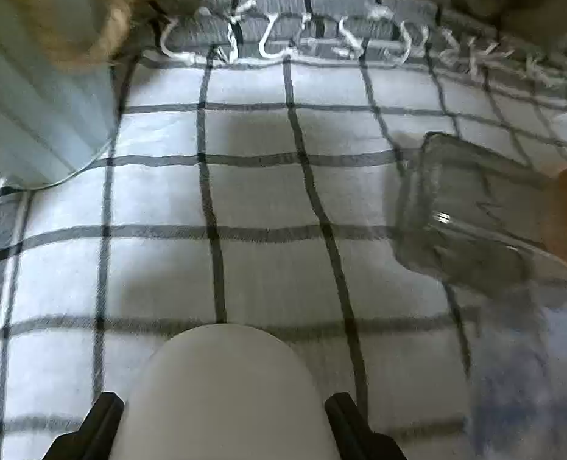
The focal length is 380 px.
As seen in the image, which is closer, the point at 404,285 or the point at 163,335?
the point at 163,335

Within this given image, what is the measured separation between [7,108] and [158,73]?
5.75 inches

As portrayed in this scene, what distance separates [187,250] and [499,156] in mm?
172

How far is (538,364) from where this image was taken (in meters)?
0.167

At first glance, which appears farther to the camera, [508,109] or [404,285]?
[508,109]

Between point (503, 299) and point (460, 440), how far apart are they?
77mm

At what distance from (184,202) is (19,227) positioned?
0.109m

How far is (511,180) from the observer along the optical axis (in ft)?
0.541

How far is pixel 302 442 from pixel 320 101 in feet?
0.762

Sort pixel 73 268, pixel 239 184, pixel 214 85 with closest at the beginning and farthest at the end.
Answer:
1. pixel 73 268
2. pixel 239 184
3. pixel 214 85

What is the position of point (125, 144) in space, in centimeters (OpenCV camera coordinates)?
(-10.1, -6.0, 22.8)

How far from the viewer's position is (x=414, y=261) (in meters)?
0.183

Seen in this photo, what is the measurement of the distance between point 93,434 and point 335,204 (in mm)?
169

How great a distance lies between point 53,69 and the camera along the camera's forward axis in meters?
0.146

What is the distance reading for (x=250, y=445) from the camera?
67 millimetres

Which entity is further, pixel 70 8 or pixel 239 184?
pixel 239 184

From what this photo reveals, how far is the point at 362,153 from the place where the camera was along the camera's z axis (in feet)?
0.764

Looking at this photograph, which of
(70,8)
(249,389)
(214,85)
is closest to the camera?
(249,389)

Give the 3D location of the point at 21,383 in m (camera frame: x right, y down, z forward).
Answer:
(-0.132, 0.073, 0.143)

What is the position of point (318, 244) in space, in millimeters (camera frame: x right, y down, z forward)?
(18, 7, 195)

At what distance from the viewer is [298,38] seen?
282 mm

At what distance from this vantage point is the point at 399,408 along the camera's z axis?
15.3 centimetres

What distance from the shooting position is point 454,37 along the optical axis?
0.288 meters
